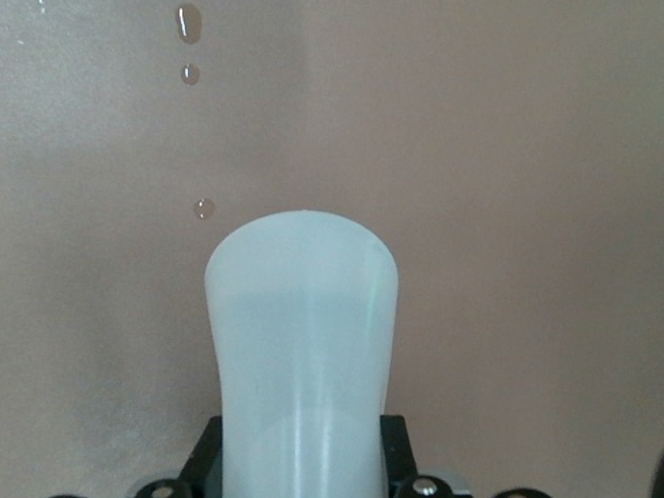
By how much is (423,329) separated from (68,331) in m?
0.224

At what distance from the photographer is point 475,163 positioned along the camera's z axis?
1.174 feet

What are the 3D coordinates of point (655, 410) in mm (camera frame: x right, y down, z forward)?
(308, 154, 491)

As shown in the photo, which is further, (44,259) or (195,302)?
(195,302)

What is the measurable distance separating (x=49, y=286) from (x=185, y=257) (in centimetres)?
7.0

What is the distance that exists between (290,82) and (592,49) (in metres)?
0.231

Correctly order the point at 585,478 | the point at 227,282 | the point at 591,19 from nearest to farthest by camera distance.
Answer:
the point at 227,282 < the point at 591,19 < the point at 585,478

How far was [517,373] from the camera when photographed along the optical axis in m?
0.414

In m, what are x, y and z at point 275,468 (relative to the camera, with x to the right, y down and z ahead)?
(-0.014, 0.054, 0.129)

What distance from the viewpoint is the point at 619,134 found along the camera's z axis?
1.318 ft

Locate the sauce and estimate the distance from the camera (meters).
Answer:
[301, 354], 0.140 meters

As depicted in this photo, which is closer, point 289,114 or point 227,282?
point 227,282

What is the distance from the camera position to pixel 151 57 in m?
0.271

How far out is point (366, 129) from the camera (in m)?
0.323

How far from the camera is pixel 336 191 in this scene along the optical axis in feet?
1.062

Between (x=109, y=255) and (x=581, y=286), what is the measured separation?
1.149ft

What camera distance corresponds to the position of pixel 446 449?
402 millimetres

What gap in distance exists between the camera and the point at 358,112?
0.318 metres
